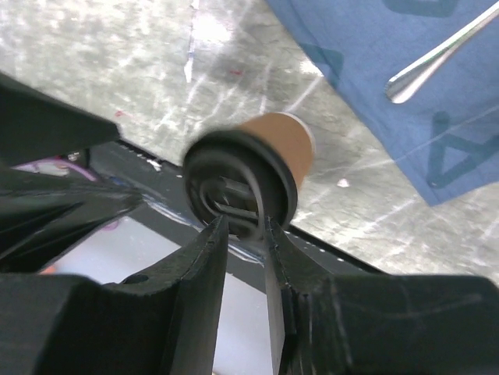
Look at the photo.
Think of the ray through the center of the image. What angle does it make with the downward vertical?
41°
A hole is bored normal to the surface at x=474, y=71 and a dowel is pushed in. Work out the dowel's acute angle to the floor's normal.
2°
